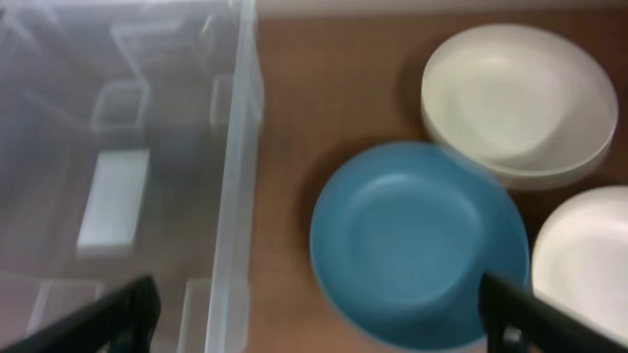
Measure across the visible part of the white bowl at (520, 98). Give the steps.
True size ≈ 21.5 cm
Edges: (438, 49), (603, 156)
Size in pixels = √((603 - 438)² + (156 - 49)²) = 197 px
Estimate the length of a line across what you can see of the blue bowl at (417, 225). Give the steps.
True size ≈ 20.0 cm
Edges: (353, 323), (478, 170)
Size in pixels = √((478 - 353)² + (323 - 170)²) = 198 px
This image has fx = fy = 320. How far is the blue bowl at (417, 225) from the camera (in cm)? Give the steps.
Distance = focal length × true size / size in pixels = 320 × 20.0 / 198 = 32.3 cm
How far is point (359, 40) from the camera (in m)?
0.483
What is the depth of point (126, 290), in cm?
8.2
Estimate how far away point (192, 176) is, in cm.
40.6
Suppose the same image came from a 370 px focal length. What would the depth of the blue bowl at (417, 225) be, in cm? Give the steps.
Distance = focal length × true size / size in pixels = 370 × 20.0 / 198 = 37.4 cm
